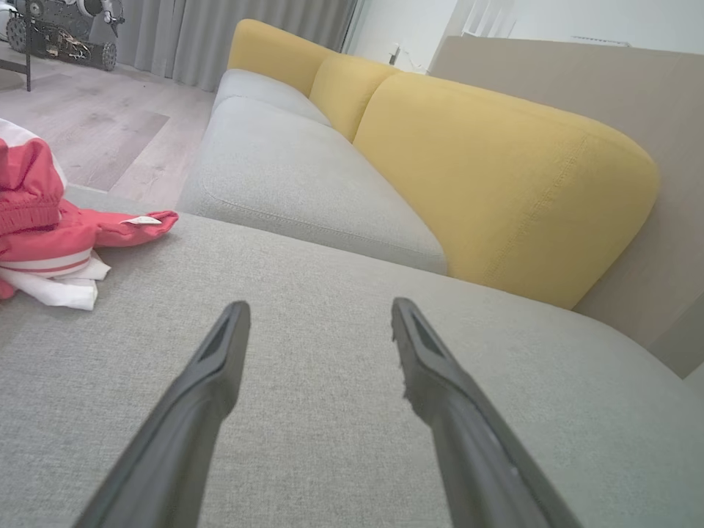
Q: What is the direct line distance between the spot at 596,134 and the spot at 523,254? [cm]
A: 25cm
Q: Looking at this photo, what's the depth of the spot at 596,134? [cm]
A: 70cm
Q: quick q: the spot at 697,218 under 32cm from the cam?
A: no
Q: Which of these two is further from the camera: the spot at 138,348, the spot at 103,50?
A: the spot at 103,50
